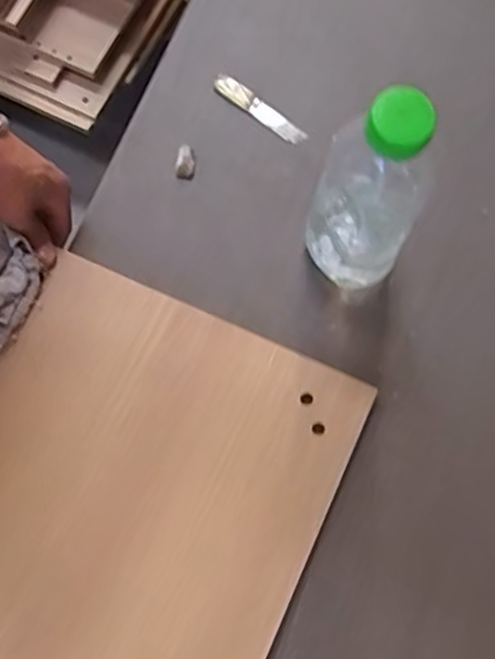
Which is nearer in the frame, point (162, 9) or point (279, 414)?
point (279, 414)

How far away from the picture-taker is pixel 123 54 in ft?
3.791

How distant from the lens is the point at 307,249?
22.84 inches

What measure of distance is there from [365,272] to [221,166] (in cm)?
17.0

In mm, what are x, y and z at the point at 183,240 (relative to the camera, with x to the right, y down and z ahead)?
(-61, -84, 614)

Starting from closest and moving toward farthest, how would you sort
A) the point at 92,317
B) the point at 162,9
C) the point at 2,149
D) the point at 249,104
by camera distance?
the point at 2,149, the point at 92,317, the point at 249,104, the point at 162,9

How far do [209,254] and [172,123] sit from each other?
0.422 feet

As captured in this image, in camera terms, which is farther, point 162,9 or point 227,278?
point 162,9

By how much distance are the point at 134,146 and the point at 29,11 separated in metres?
0.665

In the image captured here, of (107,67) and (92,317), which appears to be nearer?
(92,317)

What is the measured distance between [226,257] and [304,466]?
0.205 m

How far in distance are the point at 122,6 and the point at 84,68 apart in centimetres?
12.2

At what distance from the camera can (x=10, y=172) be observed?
1.684ft

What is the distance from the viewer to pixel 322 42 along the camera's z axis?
646mm

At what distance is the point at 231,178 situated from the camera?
1.978 ft

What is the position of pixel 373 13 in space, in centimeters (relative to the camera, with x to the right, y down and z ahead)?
(12.2, -30.8, 63.8)

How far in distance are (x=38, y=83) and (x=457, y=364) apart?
0.894 meters

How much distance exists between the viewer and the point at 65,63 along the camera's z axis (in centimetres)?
113.0

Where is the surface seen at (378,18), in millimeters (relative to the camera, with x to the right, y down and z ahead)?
(127, -301, 633)

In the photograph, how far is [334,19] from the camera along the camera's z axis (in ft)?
2.124

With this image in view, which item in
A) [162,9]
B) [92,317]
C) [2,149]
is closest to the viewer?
[2,149]

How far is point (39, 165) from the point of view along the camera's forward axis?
0.535 meters

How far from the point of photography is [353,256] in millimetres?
535
